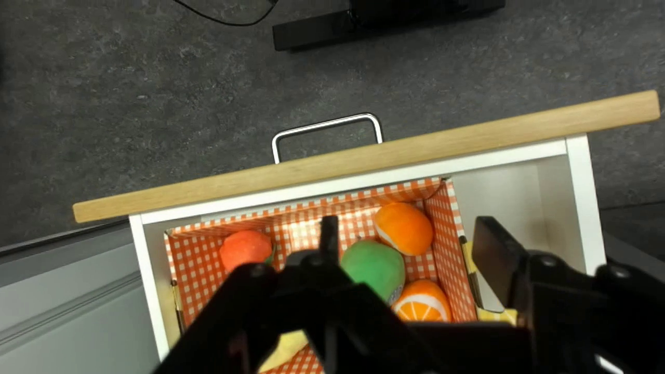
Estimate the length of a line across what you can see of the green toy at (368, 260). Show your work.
Real size ~ 6.2 cm
Edges: (348, 247), (404, 285)
Apparent size = sqrt((404 - 348)**2 + (285 - 247)**2) = 68 px
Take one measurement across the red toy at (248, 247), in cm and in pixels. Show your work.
Real size ~ 5.5 cm
Edges: (219, 255), (271, 241)
Apparent size = sqrt((271 - 219)**2 + (255 - 241)**2) = 54 px
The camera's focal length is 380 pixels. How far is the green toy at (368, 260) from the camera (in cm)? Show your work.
Depth = focal length * real size / apparent size = 380 * 6.2 / 68 = 34.6 cm
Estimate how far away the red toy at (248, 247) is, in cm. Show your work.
Depth = focal length * real size / apparent size = 380 * 5.5 / 54 = 38.7 cm
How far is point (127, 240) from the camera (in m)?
0.556
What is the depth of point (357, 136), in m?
1.145
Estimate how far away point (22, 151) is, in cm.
149.5
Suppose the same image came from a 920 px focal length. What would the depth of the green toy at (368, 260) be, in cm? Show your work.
Depth = focal length * real size / apparent size = 920 * 6.2 / 68 = 83.9 cm
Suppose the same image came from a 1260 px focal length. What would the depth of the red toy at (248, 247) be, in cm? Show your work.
Depth = focal length * real size / apparent size = 1260 * 5.5 / 54 = 128.3 cm
